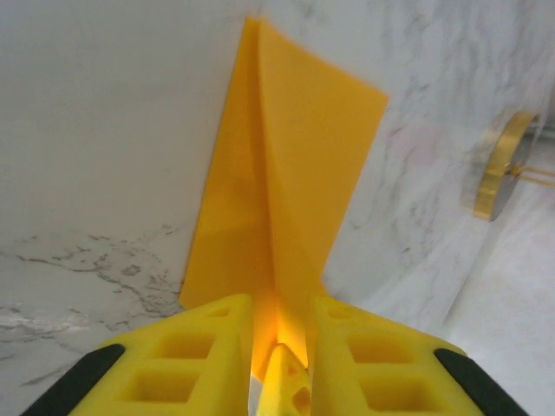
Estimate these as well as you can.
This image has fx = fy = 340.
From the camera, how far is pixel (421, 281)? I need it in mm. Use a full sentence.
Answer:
From the lens, pixel (421, 281) is about 387 millimeters away.
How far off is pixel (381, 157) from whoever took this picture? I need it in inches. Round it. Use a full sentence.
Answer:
The estimated depth of pixel (381, 157) from the camera is 8 inches.
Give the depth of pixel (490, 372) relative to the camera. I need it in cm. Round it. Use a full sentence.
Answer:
The range from the camera to pixel (490, 372) is 61 centimeters.
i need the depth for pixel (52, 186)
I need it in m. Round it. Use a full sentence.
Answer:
In camera coordinates, pixel (52, 186) has a depth of 0.08 meters.
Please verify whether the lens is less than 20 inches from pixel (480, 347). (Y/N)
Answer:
N
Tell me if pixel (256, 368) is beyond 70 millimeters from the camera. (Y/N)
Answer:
Y
